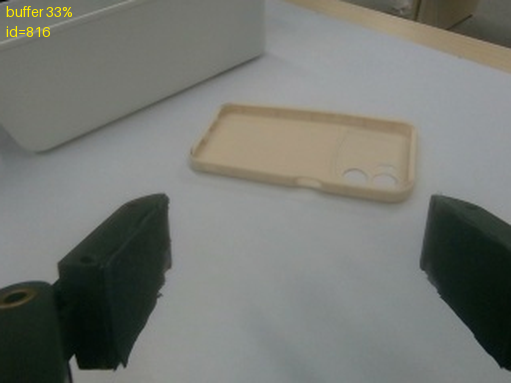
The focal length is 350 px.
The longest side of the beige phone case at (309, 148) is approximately 17 centimetres.
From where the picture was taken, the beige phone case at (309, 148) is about 28 centimetres away.
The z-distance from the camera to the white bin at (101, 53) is 28 centimetres.
